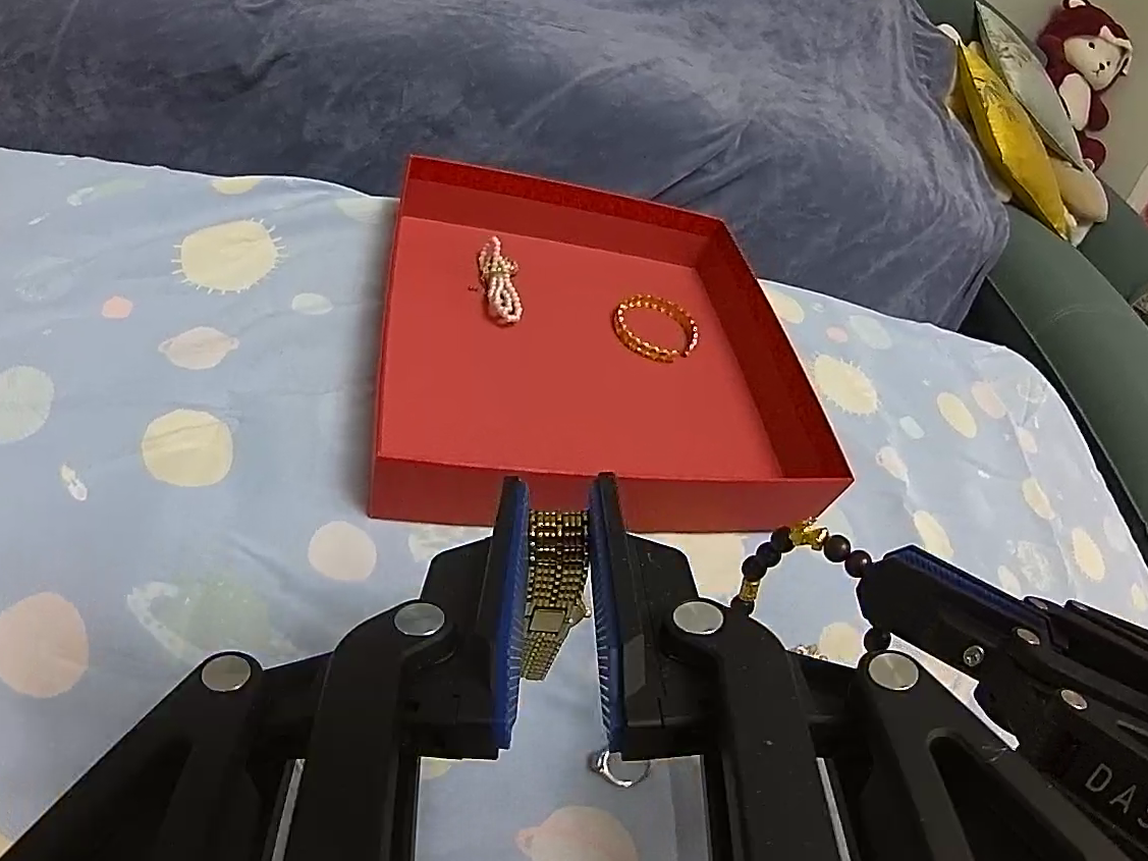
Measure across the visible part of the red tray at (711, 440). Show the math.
Real size ≈ 24.9 cm
Edges: (382, 335), (804, 373)
Apparent size = √((804 - 382)² + (373 - 335)²) = 424 px
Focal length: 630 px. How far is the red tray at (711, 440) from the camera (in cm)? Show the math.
Depth = focal length × real size / apparent size = 630 × 24.9 / 424 = 37.0 cm
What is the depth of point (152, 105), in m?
0.69
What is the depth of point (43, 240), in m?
0.29
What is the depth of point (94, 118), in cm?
66.8
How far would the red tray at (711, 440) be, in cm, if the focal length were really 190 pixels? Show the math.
Depth = focal length × real size / apparent size = 190 × 24.9 / 424 = 11.2 cm
